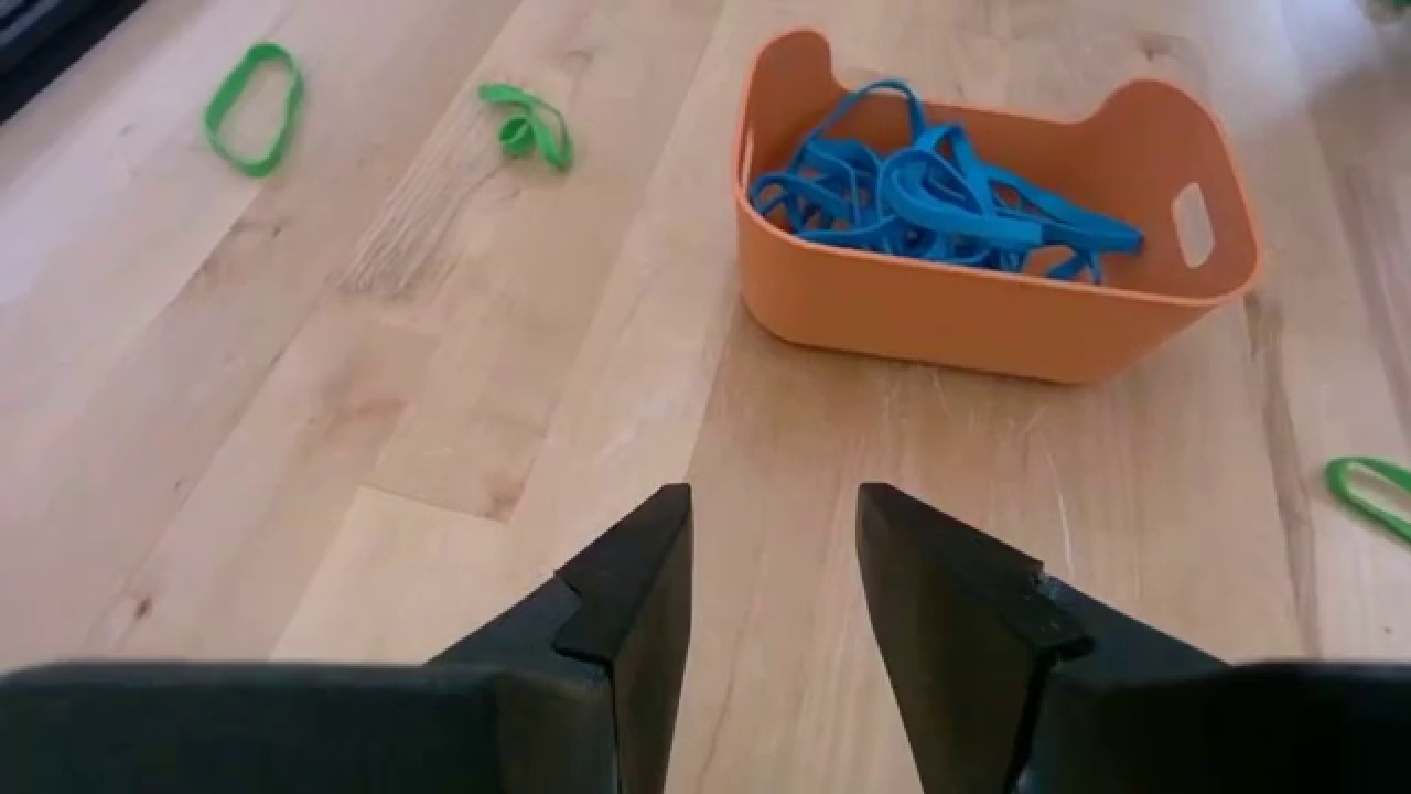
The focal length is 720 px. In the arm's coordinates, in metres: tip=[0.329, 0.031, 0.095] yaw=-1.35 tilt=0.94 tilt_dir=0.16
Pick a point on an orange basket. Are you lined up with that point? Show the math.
Orange basket: pixel (860, 301)
Where the gripper would land, going straight down: (722, 679)
Error right in the image ≈ 0.038 m
Error up in the image ≈ 0.098 m
Image right, in the arm's axes = (cos(yaw), sin(yaw)) = (cos(-1.35), sin(-1.35)) = (0.219, -0.976)
Image up, in the arm's axes = (-sin(yaw), cos(yaw)) = (0.976, 0.219)
Move = error right * image right + error up * image up = 0.038 * (0.219, -0.976) + 0.098 * (0.976, 0.219) = (0.104, -0.016) m
New position = tip + move = (0.329, 0.031) + (0.104, -0.016) = (0.433, 0.015) m
Distance to move = sqrt(0.104^2 + (-0.016)^2) = 0.105 m
Lined up (within 0.02 m)? 0.105 >= 0.02, so no
